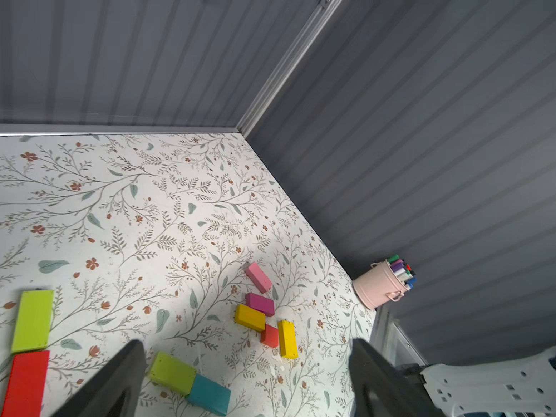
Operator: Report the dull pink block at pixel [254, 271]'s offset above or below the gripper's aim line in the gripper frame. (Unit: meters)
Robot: It's 0.241 meters down in the gripper's frame.
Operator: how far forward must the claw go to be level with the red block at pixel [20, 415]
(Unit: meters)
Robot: 0.059 meters more.
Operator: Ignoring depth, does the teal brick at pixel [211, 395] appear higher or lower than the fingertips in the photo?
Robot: The teal brick at pixel [211, 395] is lower in the photo.
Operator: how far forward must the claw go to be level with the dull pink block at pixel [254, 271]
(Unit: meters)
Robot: 0.336 meters more.
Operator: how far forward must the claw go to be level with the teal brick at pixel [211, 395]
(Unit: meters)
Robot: 0.125 meters more.
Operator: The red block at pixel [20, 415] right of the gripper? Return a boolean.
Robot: False
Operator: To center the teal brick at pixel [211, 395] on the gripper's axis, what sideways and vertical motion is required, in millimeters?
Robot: Go 46 millimeters left and 267 millimeters down.
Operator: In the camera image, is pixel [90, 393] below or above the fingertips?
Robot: In the camera image, pixel [90, 393] is below the fingertips.
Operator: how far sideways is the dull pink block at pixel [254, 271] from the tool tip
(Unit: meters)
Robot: Roughly 0.019 meters right.
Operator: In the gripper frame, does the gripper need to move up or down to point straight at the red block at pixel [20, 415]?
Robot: Go down.
